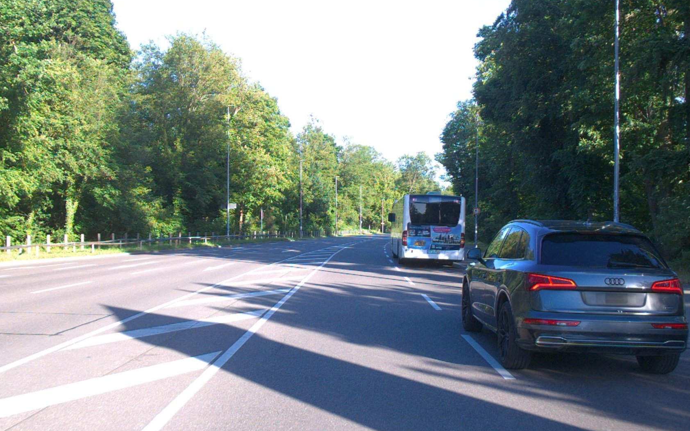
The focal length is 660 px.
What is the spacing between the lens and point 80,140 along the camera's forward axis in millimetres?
38375

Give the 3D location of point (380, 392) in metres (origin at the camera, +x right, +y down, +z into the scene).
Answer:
(0.34, 1.63, 6.38)

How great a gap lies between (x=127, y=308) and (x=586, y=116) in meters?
21.7

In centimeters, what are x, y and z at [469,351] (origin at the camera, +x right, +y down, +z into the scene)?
(163, 170, 864)

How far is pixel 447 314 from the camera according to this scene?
1250cm

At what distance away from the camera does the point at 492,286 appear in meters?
8.44

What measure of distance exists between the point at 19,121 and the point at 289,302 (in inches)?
901

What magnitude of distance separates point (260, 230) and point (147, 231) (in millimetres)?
27401

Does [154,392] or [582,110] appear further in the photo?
[582,110]

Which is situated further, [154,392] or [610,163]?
[610,163]

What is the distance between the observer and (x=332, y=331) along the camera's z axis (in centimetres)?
998

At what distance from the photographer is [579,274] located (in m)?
6.34

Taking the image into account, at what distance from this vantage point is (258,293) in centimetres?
1547

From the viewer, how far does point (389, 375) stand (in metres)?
7.09

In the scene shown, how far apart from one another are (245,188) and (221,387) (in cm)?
5945

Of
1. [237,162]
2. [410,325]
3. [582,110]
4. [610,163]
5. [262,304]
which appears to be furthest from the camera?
[237,162]

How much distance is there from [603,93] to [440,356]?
22362mm

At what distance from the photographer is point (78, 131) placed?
1449 inches

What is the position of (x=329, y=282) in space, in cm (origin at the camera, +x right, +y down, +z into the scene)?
(-44, 184, 1891)

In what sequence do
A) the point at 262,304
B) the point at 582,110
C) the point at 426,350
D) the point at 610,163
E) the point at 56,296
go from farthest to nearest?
the point at 582,110 → the point at 610,163 → the point at 56,296 → the point at 262,304 → the point at 426,350

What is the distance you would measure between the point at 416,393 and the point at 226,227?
58.8m

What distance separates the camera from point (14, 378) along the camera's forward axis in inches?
257

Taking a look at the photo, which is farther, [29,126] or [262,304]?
[29,126]
